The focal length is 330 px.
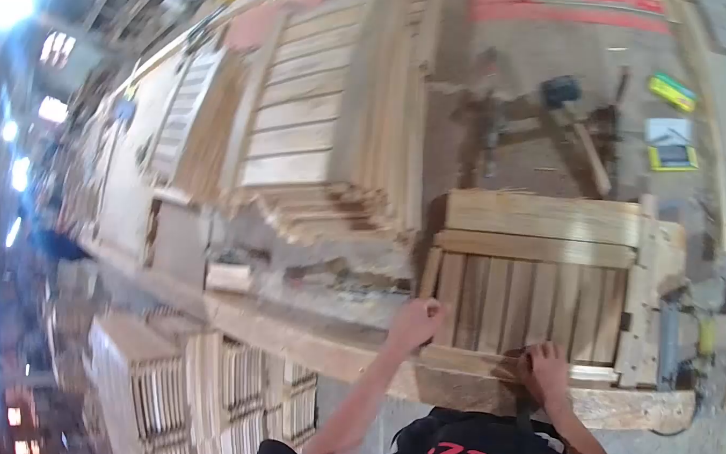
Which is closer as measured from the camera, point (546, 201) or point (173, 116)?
point (546, 201)

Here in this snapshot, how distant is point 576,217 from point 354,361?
2.024 feet

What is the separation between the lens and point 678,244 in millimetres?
450

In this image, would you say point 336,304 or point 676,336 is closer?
point 676,336

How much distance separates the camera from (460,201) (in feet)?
2.26

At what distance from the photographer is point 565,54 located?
2.109 feet

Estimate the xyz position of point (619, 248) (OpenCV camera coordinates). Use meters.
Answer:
(0.518, 0.041, 0.527)

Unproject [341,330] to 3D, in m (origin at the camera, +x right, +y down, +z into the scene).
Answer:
(-0.061, 0.264, 0.825)

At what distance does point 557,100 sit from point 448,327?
58.8 centimetres

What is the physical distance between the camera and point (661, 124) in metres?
0.49

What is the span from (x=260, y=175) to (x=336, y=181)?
0.526ft

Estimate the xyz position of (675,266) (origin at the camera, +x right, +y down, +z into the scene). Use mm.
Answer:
(633, 79, 446)

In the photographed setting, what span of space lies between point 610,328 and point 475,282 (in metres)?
0.32

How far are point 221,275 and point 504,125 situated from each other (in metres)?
0.97

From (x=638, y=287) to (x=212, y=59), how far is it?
50.80 inches

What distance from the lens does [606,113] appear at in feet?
1.87

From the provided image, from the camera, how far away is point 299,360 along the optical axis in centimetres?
84.9

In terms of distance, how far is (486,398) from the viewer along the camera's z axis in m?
0.60

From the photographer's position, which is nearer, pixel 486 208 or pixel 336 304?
pixel 486 208

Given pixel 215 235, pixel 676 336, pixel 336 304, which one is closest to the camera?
pixel 676 336

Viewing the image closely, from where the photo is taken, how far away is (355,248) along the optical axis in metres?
0.87

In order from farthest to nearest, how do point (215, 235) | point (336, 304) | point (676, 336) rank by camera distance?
1. point (215, 235)
2. point (336, 304)
3. point (676, 336)

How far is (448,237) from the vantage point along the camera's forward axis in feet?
2.31
